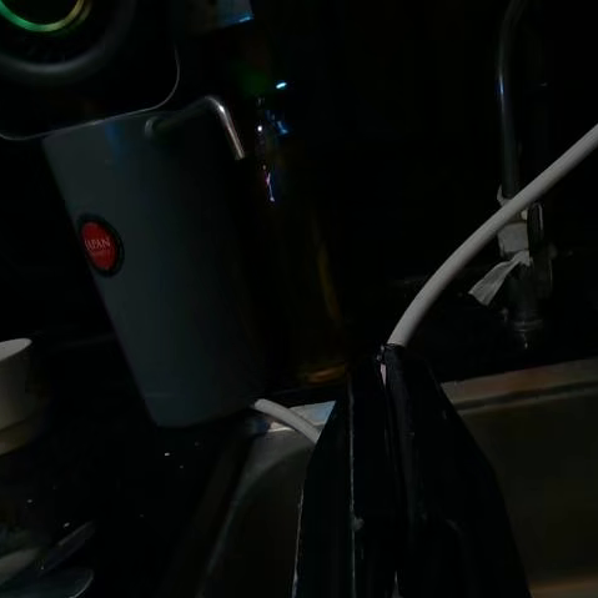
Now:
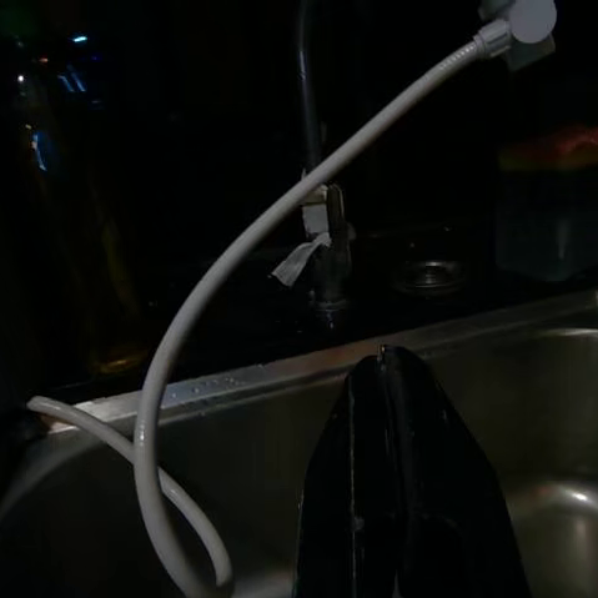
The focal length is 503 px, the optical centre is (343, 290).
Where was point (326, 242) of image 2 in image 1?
[525, 261]
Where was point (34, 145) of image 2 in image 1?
[267, 181]
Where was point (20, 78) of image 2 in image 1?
[259, 128]
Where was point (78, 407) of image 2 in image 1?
[293, 410]
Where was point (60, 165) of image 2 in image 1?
[286, 197]
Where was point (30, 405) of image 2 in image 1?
[256, 405]
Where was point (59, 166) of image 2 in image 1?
[285, 198]
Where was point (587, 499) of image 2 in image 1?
out of view
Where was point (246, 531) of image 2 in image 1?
hidden
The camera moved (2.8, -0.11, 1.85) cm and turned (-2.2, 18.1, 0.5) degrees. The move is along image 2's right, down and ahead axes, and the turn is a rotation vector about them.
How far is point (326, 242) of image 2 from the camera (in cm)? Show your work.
Match in image 1: (525, 261)
Lens distortion: small
With the camera's turn undone = (525, 261) rotated by (2.2, -18.1, -0.5) degrees = (359, 243)
Shift in x = 359 - 326 = 33 px
Pixels from centre = 359 - 343 = 16 px
Depth = (focal length * move right - pixels from centre * move ahead) / shift = (503 * 2.8 - 16 * 1.85) / 33 = (1408.4 - 29.6) / 33 = 1378.8 / 33 = 41.8 cm
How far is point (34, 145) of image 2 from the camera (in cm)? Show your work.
Match in image 1: (267, 181)
Lens distortion: small
With the camera's turn undone = (267, 181) rotated by (2.2, -18.1, -0.5) degrees = (87, 149)
Shift in x = 87 - 34 = 53 px
Pixels from centre = 87 - 343 = -256 px
Depth = (focal length * move right - pixels from centre * move ahead) / shift = (503 * 2.8 - (-256) * 1.85) / 53 = (1408.4 - (-473.6)) / 53 = 1882 / 53 = 35.5 cm
